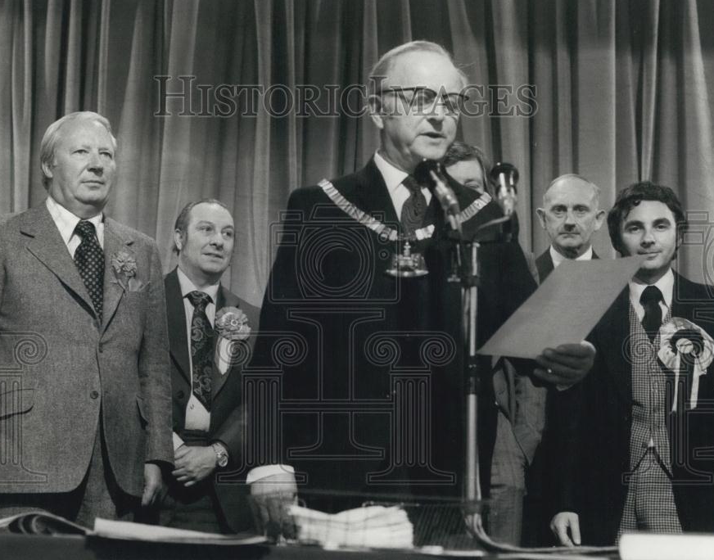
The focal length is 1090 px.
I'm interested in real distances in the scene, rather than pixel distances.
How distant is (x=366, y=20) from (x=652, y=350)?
4.44 feet

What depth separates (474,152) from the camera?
3380 millimetres

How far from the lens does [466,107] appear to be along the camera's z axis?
3.39 meters

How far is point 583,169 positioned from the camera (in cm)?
342

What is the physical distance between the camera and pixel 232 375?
3.29 m

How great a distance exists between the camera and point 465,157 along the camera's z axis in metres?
3.37

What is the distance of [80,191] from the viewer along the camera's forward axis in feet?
10.7

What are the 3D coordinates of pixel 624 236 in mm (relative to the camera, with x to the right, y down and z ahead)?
(827, -136, 3396)

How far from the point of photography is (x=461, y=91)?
338cm

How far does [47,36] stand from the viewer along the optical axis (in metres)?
3.36

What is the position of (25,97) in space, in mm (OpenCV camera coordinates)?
(-1013, -560, 3316)

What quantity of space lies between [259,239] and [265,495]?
96 centimetres

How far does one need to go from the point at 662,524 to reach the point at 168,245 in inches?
67.3

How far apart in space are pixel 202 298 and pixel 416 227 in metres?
0.68

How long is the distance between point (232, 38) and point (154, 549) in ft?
5.58

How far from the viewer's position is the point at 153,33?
3.39 m

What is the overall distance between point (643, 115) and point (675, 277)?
0.52 meters

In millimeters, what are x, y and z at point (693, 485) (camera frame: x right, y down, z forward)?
(1026, 627, 3357)
